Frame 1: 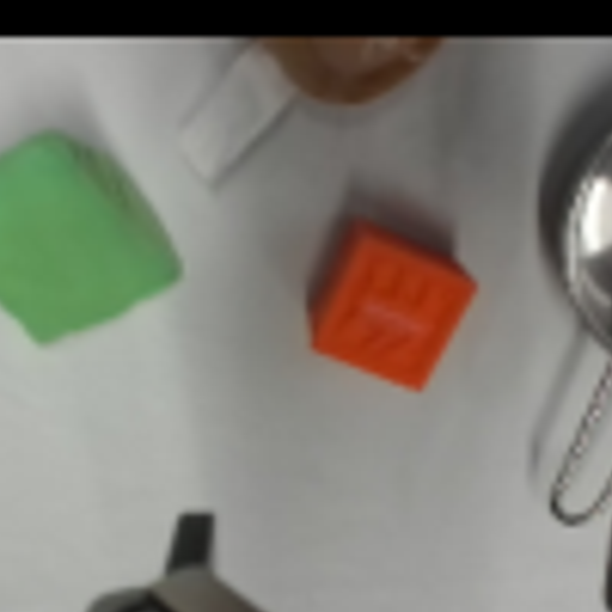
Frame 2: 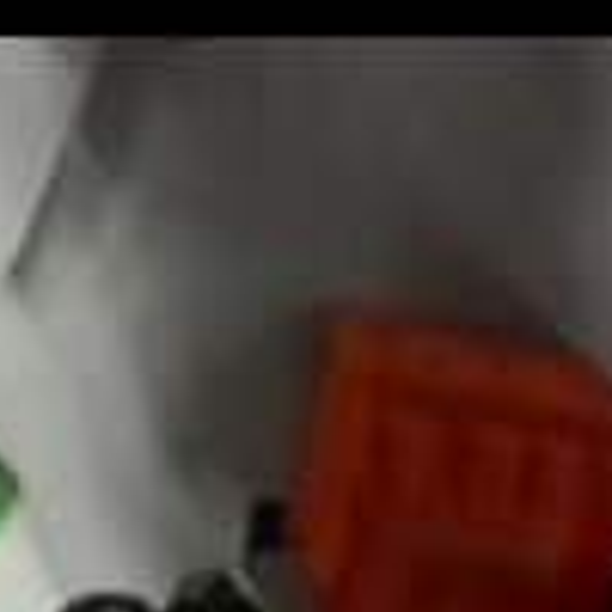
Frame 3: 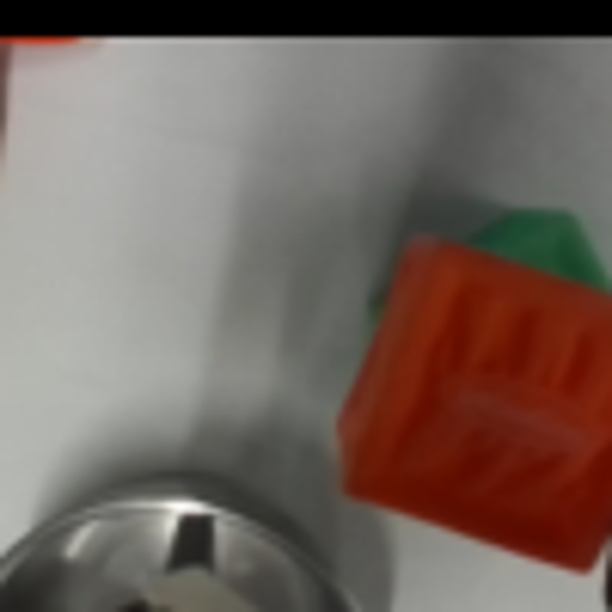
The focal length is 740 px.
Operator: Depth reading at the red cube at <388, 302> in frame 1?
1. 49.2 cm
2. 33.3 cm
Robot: 2.
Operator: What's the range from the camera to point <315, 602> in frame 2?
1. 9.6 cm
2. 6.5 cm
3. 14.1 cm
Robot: 1.
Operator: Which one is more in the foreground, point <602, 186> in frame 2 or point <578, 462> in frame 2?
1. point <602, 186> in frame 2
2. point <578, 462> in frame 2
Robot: 2.
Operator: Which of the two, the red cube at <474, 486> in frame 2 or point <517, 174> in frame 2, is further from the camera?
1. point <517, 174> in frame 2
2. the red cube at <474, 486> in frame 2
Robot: 1.
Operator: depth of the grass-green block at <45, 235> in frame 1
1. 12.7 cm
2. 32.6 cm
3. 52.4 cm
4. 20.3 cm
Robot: 2.
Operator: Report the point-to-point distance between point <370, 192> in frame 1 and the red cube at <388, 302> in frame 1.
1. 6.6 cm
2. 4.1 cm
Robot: 1.
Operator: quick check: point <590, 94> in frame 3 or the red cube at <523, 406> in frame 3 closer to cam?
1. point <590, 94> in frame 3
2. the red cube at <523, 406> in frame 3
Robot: 2.
